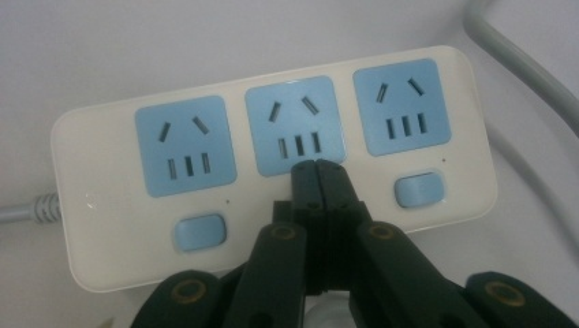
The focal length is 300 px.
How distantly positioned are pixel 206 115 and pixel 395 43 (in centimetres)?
10.0

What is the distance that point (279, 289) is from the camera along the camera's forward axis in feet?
0.178

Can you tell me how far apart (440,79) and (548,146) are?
81mm

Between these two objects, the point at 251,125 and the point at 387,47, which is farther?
the point at 387,47

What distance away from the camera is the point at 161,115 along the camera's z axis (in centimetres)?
11.1

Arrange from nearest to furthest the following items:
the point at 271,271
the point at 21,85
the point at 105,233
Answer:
the point at 271,271, the point at 105,233, the point at 21,85

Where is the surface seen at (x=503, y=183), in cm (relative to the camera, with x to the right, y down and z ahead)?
(10.6, 1.0, 14.6)

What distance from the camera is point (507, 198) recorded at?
0.478ft

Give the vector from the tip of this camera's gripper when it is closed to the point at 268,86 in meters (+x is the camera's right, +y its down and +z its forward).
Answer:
(-0.017, -0.036, 0.000)

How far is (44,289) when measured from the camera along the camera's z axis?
0.448 feet

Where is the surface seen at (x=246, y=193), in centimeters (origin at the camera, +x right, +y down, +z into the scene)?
(-1.6, 1.1, 11.0)

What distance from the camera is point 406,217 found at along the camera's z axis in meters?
0.112

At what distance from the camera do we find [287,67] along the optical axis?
145 mm

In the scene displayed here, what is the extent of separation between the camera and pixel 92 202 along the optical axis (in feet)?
0.357

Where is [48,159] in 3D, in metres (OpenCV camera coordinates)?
(-0.114, -0.002, 0.139)

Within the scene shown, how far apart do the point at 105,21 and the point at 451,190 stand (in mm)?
173

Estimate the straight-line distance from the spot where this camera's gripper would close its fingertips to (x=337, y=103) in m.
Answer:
0.031

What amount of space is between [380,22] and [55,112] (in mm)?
164

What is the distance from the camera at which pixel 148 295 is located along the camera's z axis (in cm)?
13.8

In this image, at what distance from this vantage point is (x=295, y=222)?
75 millimetres

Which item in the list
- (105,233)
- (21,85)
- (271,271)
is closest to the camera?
(271,271)

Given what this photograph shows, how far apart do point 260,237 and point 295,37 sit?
110 millimetres

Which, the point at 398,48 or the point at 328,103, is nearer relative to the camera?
the point at 328,103

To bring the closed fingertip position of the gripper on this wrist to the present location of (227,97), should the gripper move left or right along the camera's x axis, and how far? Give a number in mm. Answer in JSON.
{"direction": "left", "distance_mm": 32}

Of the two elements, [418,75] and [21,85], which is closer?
[418,75]

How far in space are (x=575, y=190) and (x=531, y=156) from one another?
0.090 ft

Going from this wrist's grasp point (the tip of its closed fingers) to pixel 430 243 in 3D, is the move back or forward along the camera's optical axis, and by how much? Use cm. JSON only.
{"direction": "forward", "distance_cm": 3.1}
